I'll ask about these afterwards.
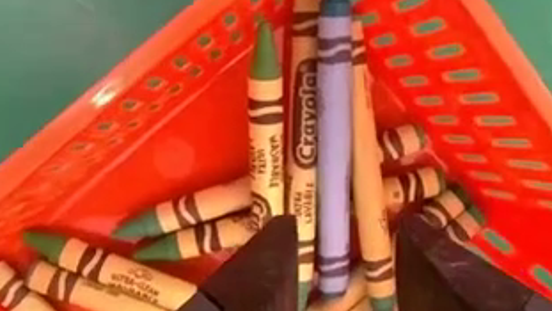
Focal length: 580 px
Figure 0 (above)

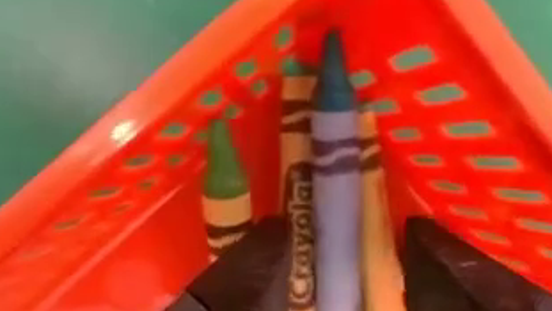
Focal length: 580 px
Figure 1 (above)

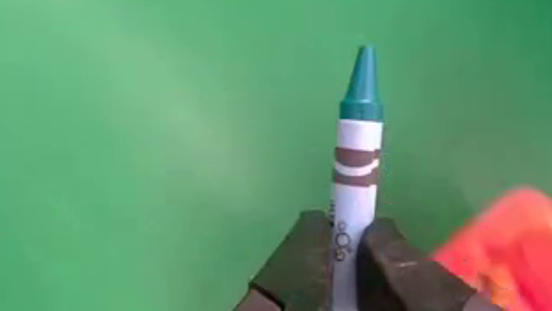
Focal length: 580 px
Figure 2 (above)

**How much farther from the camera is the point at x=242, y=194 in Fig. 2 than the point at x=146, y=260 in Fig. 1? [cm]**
9.8 cm

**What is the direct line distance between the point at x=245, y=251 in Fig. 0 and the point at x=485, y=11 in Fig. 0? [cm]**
6.8 cm

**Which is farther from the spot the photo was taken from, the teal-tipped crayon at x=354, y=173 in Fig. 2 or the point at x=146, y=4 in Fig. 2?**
The point at x=146, y=4 in Fig. 2

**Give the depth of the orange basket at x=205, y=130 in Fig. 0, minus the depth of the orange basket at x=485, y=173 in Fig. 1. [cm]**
7.1 cm

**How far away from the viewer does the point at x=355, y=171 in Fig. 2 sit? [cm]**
9.8 cm

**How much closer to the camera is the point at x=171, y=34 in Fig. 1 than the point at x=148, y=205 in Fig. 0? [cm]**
4.2 cm

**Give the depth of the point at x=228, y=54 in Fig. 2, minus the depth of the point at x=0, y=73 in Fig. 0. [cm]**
6.7 cm

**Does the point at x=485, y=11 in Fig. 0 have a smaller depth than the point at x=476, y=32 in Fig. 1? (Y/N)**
N

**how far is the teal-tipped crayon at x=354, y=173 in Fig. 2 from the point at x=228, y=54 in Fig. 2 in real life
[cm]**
14.2 cm

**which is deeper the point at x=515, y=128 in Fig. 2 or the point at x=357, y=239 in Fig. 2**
The point at x=515, y=128 in Fig. 2

